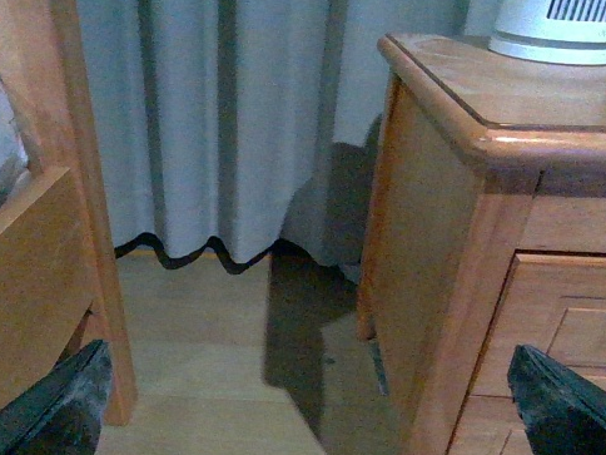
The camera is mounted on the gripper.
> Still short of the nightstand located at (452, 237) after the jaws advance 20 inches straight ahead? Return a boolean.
false
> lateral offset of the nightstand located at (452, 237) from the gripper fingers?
That's 5.5 inches right.
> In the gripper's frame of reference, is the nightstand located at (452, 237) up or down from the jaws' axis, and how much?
It's 4.5 inches down.
